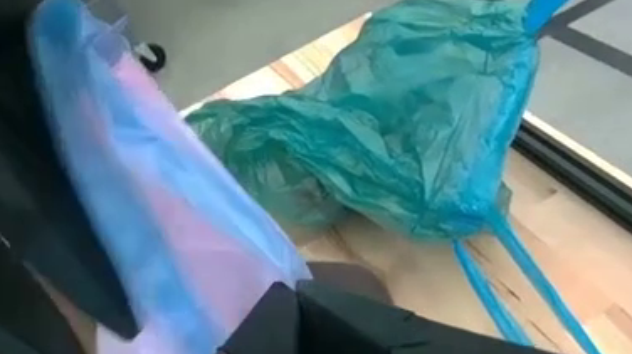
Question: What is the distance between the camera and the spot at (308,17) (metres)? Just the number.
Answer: 2.432

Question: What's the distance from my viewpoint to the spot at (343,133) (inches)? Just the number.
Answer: 17.1

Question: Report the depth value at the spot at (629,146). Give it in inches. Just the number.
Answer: 60.4

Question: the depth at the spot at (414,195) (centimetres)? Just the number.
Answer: 39.2

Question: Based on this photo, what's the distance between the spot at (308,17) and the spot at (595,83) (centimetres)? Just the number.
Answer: 118.1

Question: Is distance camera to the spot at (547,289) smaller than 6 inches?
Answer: no

